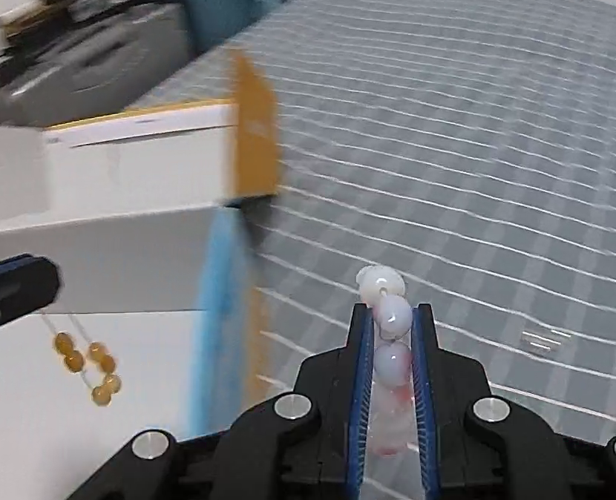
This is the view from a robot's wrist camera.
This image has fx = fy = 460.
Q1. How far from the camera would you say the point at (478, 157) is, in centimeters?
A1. roughly 52.7 centimetres

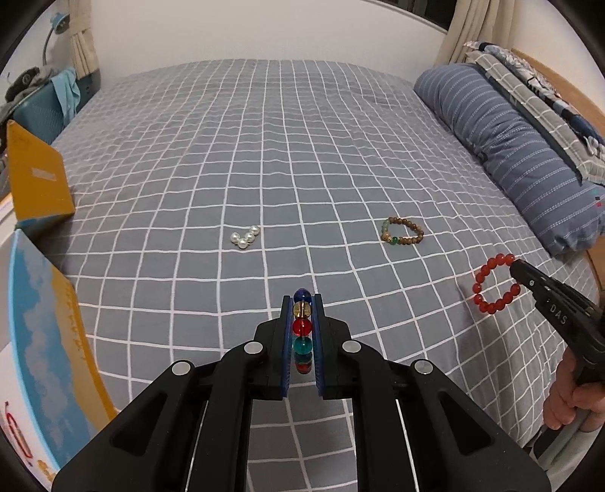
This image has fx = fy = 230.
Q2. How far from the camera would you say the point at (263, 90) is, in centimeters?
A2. roughly 59.8 centimetres

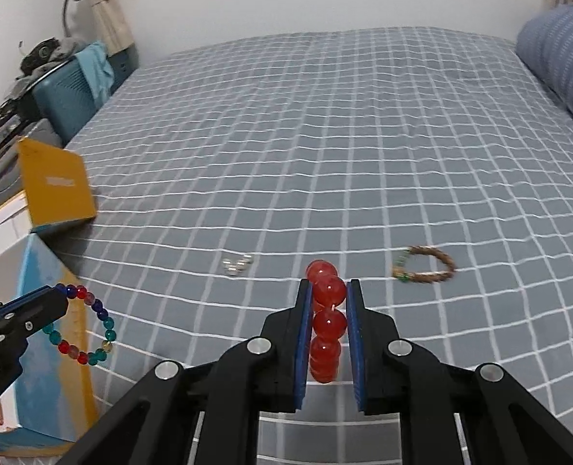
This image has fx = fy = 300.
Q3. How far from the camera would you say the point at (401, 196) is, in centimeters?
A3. roughly 37.3 centimetres

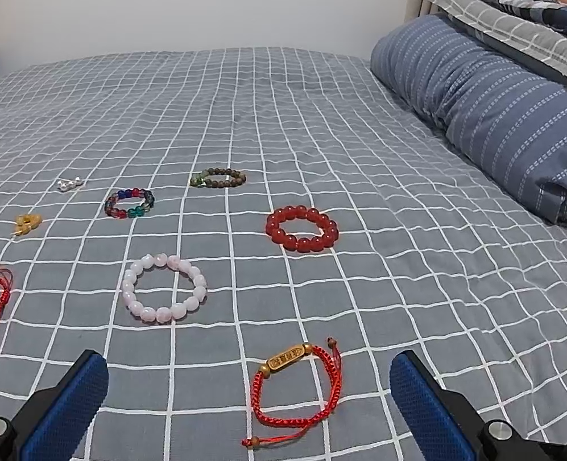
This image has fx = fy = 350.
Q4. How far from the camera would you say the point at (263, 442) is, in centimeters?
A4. roughly 17.8 centimetres

